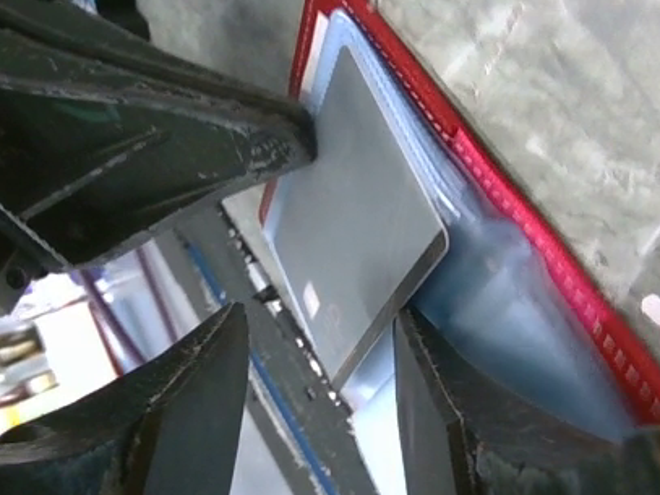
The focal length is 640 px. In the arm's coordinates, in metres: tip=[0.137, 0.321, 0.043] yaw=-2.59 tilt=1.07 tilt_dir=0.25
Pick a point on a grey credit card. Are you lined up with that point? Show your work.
Grey credit card: at (354, 226)
Spot straight below the gripper: (379, 297)
Gap right in the image: about -0.014 m
Gap up in the image: about 0.012 m
Image right, in the arm's axes = (cos(yaw), sin(yaw)) = (cos(-2.59), sin(-2.59)) = (-0.852, -0.524)
Image up, in the arm's axes = (-sin(yaw), cos(yaw)) = (0.524, -0.852)
Move = gap right * image right + gap up * image up = -0.014 * (-0.852, -0.524) + 0.012 * (0.524, -0.852) = (0.018, -0.003) m
Target = tip + move = (0.137, 0.321) + (0.018, -0.003) = (0.155, 0.318) m
Length of the move = sqrt(0.018^2 + (-0.003)^2) = 0.018 m
Lined up (within 0.02 m)? 0.018 < 0.02, so yes
